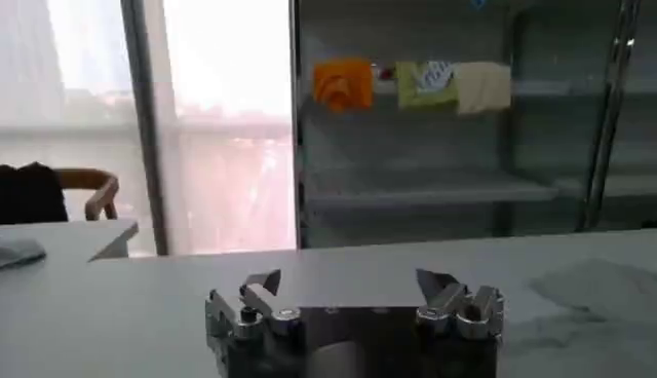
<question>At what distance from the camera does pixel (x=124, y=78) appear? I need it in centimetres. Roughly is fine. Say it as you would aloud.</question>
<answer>One hundred fifty-one centimetres</answer>
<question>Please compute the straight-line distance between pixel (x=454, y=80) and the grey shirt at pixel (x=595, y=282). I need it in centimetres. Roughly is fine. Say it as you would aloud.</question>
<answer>Seventy-five centimetres</answer>
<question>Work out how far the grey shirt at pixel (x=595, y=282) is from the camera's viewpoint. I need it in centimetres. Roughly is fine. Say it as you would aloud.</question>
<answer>Forty-six centimetres</answer>
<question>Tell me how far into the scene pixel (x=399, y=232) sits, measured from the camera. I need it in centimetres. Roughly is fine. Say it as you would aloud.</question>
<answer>One hundred fifty-four centimetres</answer>
